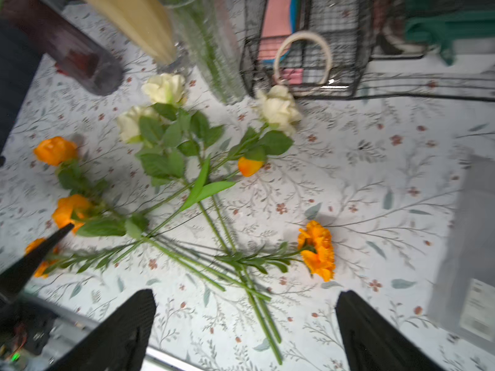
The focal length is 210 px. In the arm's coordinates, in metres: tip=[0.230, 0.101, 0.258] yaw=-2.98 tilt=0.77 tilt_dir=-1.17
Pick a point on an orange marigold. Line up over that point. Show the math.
Orange marigold: pixel (315, 238)
Spot straight below the gripper: (283, 263)
Offset right in the image ≈ 0.047 m
Offset up in the image ≈ 0.033 m
Image right, in the arm's axes = (cos(yaw), sin(yaw)) = (cos(-2.98), sin(-2.98)) = (-0.987, -0.161)
Image up, in the arm's axes = (-sin(yaw), cos(yaw)) = (0.161, -0.987)
Move = offset right × image right + offset up × image up = 0.047 × (-0.987, -0.161) + 0.033 × (0.161, -0.987) = (-0.041, -0.040) m
Target = tip + move = (0.230, 0.101) + (-0.041, -0.040) = (0.189, 0.061) m
Length of the move = √((-0.041)² + (-0.040)²) = 0.057 m
Lined up before the move (within 0.02 m)? 0.057 ≥ 0.02, so no
